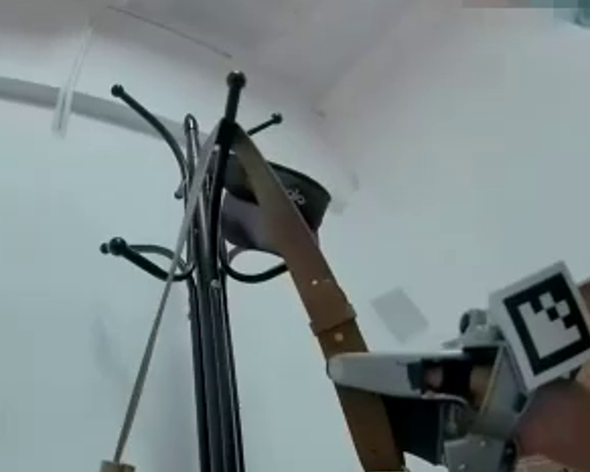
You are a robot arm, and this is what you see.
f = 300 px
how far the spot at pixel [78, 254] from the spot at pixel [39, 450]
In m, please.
0.421 m.

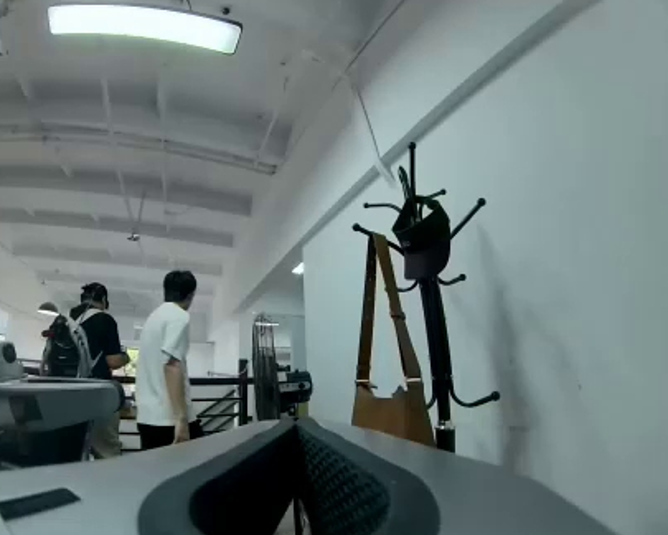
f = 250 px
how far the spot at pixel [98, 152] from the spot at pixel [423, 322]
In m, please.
3.805 m.

